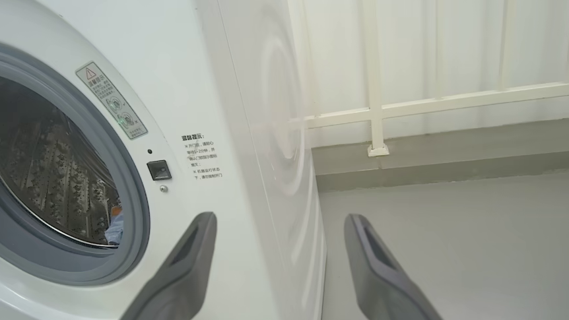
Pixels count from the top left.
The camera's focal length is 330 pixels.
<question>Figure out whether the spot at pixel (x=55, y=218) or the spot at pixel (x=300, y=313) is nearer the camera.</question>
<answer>the spot at pixel (x=300, y=313)</answer>
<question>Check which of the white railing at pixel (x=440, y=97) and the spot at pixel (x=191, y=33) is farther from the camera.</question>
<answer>the white railing at pixel (x=440, y=97)</answer>
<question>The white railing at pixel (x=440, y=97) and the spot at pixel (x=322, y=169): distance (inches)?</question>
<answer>~19.0 inches</answer>
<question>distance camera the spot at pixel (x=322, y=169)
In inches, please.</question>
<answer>~47.5 inches</answer>
